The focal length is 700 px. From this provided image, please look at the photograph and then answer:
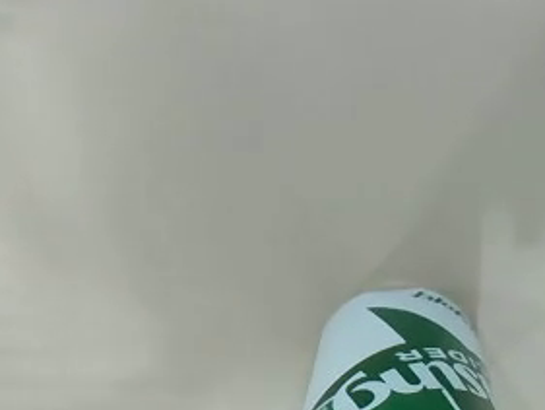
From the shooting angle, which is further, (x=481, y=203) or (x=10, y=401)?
(x=10, y=401)

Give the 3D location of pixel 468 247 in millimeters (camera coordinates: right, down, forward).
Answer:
(63, 13, 223)

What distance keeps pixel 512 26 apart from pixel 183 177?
0.389 feet

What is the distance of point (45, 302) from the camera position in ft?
0.82

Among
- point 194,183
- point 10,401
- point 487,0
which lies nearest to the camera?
point 487,0

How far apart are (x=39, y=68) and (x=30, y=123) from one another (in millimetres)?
19

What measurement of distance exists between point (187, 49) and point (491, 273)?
0.410 feet

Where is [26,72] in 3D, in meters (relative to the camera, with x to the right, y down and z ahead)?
(-0.089, -0.048, 0.242)

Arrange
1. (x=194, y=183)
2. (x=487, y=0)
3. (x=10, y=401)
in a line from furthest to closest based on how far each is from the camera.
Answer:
(x=10, y=401)
(x=194, y=183)
(x=487, y=0)

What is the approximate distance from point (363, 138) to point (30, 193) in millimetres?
120

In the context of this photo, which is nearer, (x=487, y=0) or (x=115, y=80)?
(x=487, y=0)

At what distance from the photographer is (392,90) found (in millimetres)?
221

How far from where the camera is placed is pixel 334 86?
0.22 m

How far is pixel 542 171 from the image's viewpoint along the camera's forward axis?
8.50 inches

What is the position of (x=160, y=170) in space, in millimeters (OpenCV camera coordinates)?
(-38, -12, 237)

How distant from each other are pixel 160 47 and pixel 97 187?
52 millimetres

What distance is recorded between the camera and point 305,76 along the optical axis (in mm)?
226

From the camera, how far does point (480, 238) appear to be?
0.728 feet

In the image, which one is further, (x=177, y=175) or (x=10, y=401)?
(x=10, y=401)

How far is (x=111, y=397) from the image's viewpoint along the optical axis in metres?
0.25

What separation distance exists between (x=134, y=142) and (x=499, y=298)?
13.3cm

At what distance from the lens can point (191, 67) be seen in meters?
0.23

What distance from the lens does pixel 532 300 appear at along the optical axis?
0.22m
